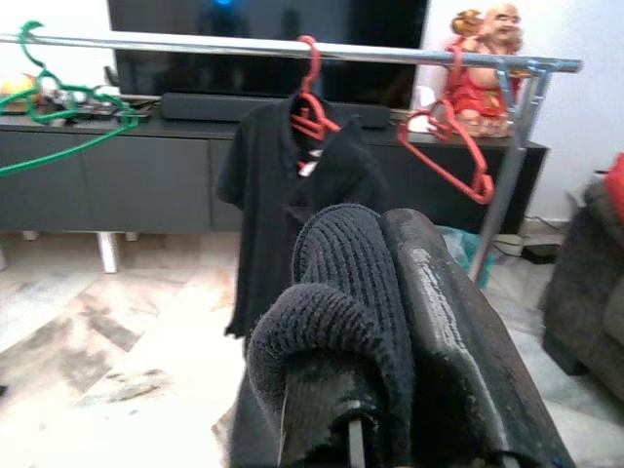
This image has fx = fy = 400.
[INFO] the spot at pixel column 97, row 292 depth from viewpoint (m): 1.284
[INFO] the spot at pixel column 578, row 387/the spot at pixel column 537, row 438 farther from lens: spot at pixel column 578, row 387
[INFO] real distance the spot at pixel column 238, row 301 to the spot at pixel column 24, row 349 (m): 0.691
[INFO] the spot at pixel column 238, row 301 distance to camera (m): 0.805
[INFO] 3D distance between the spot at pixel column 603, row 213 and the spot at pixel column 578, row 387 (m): 0.481
